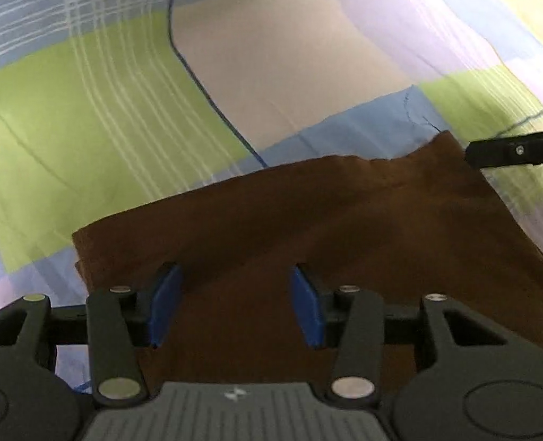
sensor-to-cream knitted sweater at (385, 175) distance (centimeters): not found
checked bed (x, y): (25, 98)
